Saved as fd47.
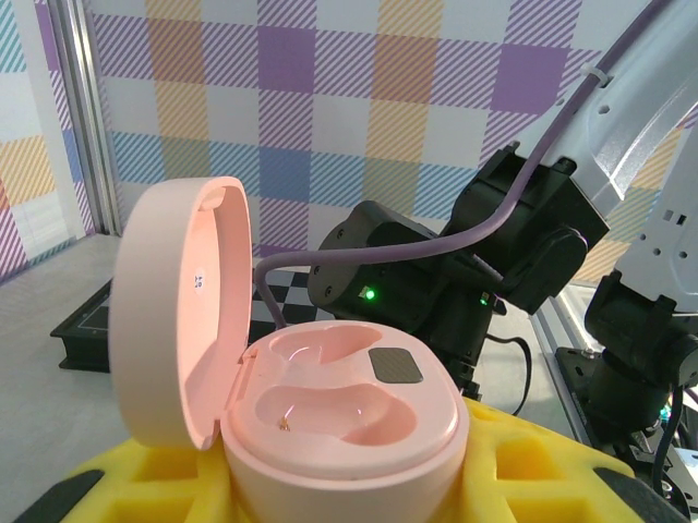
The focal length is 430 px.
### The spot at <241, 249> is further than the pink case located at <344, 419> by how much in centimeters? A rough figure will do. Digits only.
3

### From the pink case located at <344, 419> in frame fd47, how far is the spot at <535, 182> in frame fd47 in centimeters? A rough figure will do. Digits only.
23

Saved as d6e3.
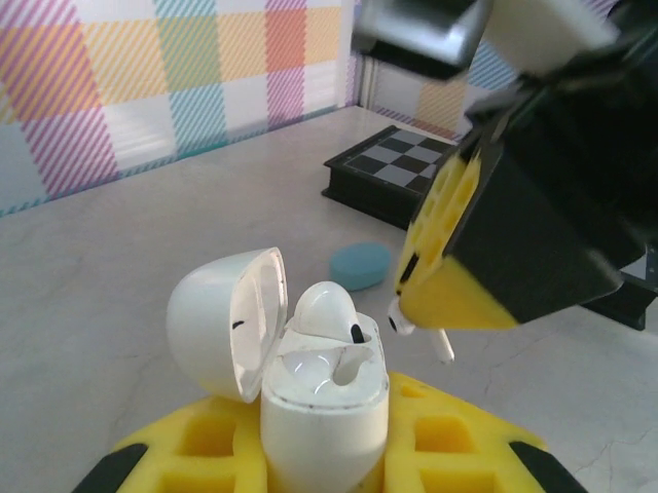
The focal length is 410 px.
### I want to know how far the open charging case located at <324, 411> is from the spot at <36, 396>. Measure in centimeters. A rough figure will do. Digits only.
30

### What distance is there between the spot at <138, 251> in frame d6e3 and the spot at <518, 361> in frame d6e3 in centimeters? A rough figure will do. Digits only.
36

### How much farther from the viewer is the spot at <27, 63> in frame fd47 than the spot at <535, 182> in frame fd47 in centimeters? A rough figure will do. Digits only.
36

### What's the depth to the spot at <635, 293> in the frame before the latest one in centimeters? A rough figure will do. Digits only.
36

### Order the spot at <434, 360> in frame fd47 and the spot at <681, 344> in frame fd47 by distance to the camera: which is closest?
spot at <434, 360> in frame fd47

